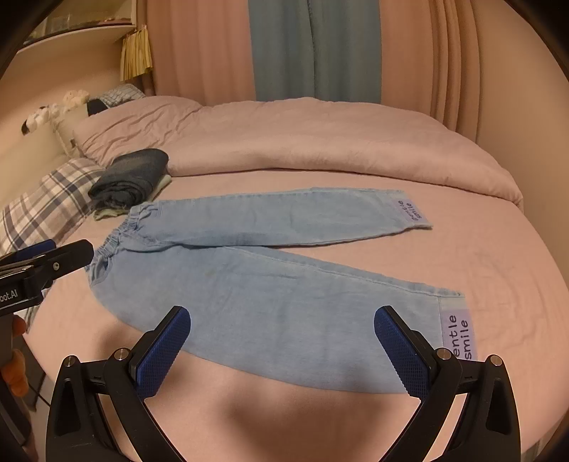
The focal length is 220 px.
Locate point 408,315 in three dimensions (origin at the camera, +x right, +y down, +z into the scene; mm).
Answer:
(139, 82, 206)

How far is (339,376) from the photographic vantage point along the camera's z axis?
0.175m

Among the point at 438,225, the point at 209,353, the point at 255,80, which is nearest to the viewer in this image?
the point at 209,353

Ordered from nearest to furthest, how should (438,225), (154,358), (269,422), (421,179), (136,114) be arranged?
(154,358)
(269,422)
(438,225)
(421,179)
(136,114)

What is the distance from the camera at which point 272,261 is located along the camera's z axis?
0.289m

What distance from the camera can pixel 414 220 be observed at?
33.1cm

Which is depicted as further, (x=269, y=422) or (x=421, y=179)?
(x=421, y=179)

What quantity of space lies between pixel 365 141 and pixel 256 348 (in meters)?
0.508

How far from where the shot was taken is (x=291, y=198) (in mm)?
406

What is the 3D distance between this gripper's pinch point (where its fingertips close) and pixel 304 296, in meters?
0.120

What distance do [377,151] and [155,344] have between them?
0.547m

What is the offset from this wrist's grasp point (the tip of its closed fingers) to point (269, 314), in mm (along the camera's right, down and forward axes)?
(-15, 42, 102)

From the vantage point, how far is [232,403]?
17.0cm

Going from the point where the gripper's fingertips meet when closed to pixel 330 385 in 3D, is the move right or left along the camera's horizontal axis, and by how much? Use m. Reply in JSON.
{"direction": "right", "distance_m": 0.044}

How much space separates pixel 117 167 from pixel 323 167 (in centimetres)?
56.9

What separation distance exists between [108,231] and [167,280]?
320 mm

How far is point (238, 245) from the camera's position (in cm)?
32.0

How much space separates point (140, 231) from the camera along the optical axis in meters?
0.380

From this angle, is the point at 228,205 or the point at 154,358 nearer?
the point at 154,358

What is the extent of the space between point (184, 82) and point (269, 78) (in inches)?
22.62

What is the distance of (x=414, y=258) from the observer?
0.285 metres

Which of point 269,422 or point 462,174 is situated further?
point 462,174

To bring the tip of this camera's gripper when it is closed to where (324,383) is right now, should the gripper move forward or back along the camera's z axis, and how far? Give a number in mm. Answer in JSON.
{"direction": "forward", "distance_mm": 44}

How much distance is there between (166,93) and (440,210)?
1.634 meters

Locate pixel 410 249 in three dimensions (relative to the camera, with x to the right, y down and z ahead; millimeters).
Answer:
(196, 12, 300)

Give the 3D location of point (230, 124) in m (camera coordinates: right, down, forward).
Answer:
(-0.223, -0.503, 0.845)

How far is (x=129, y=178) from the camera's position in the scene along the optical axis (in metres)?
0.451
